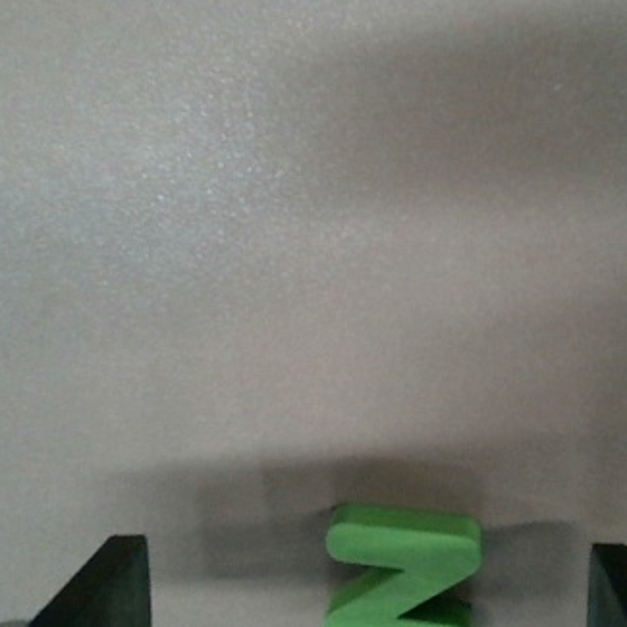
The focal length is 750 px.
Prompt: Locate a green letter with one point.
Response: column 406, row 583

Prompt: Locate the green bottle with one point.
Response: Not in frame.

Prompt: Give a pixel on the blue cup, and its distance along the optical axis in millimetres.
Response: Blue cup not found.

